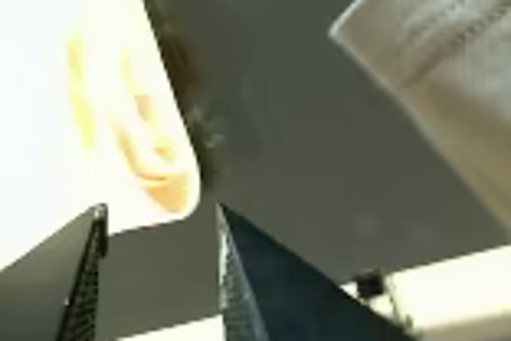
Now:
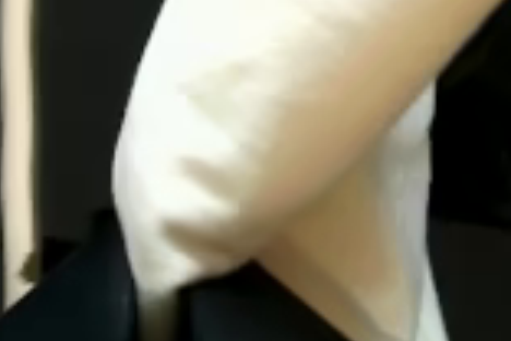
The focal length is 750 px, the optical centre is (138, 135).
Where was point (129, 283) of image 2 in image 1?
on the gripper
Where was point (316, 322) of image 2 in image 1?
on the gripper
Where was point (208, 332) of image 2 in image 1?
on the gripper
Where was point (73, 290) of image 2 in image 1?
on the gripper
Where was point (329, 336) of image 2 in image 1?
on the gripper
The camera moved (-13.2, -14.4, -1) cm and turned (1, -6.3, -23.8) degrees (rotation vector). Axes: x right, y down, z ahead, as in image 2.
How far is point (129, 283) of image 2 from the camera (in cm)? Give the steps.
Same point in image 1: it moves with the camera, so can't triangulate
Depth ≈ 12.6 cm
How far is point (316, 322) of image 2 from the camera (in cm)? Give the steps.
Same point in image 1: it moves with the camera, so can't triangulate
Depth ≈ 11.0 cm
